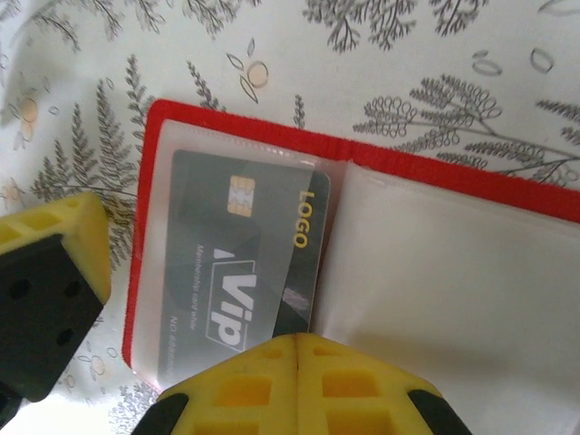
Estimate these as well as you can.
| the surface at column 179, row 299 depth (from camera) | 12 cm. |
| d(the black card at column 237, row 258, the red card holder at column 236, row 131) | 4 cm. |
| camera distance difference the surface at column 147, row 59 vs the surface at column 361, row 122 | 3 cm. |
